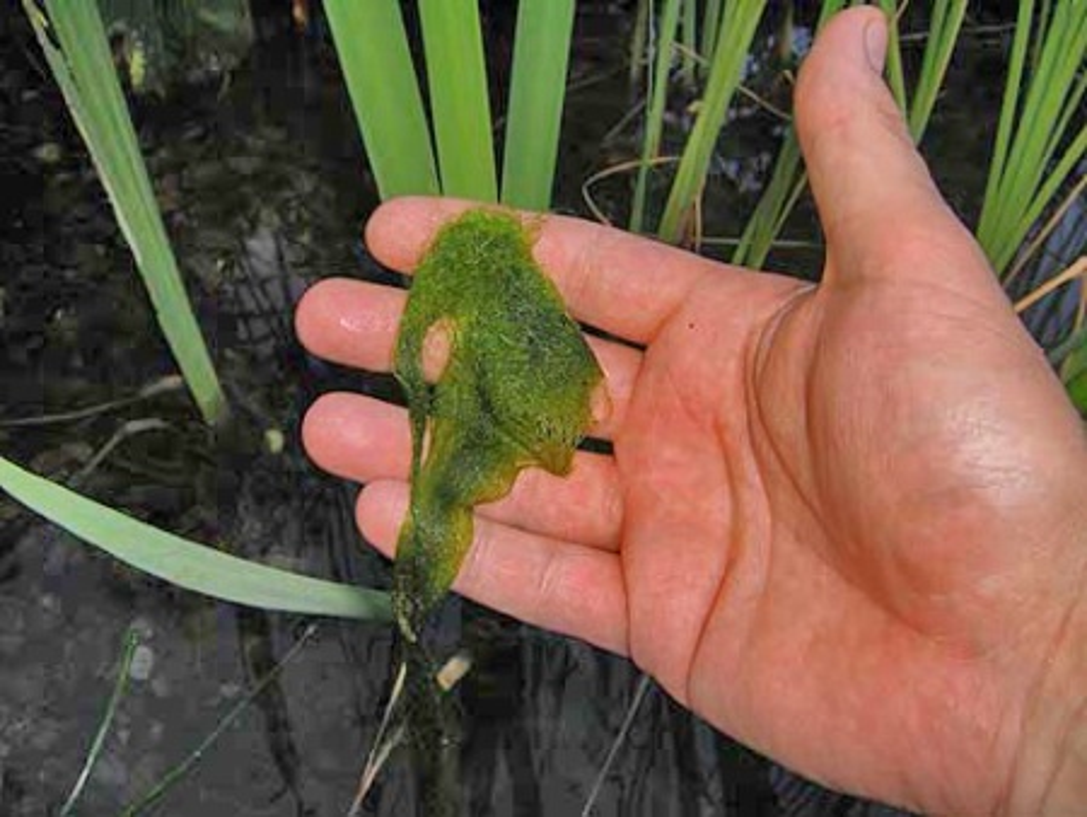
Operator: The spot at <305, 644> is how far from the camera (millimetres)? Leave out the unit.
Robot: 441
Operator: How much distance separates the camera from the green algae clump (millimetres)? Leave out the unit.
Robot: 430
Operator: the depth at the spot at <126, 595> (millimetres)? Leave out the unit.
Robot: 447
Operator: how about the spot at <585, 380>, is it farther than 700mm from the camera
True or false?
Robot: false
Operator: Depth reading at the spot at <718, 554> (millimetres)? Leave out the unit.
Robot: 402
